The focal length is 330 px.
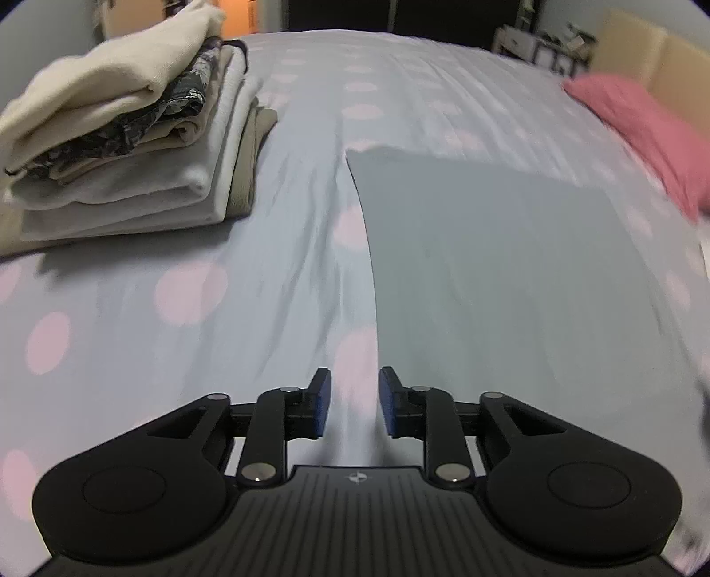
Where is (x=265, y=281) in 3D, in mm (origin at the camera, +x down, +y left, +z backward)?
(-14, 79, -274)

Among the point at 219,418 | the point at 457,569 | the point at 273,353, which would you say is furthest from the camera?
the point at 273,353

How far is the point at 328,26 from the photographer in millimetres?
1514

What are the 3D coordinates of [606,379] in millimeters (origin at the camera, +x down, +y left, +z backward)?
(78, -239, -240)

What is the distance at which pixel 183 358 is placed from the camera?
8.96 inches

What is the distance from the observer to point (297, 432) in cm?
9.6

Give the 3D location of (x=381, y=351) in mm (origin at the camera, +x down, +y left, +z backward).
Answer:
(41, -19, -246)

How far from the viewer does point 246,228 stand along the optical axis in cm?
30.9

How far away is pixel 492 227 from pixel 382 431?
25.0cm

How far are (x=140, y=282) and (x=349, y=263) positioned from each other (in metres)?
0.202

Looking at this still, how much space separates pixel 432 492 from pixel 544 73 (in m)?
1.593

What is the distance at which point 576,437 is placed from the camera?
0.203ft

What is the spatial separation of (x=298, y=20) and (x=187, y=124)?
2034 mm

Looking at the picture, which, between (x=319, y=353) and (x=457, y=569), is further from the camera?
(x=319, y=353)

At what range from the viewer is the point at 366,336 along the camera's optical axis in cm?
25.2

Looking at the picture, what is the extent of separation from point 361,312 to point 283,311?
0.206 feet

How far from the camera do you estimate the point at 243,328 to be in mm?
247

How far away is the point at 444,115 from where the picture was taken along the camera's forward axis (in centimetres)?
51.2

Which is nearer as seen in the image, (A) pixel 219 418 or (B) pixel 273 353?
(A) pixel 219 418

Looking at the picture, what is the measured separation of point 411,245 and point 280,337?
0.496 ft

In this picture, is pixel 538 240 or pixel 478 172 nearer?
pixel 538 240

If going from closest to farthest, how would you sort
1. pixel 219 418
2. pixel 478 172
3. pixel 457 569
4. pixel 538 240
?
pixel 457 569 → pixel 219 418 → pixel 538 240 → pixel 478 172

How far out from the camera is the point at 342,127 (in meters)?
0.445
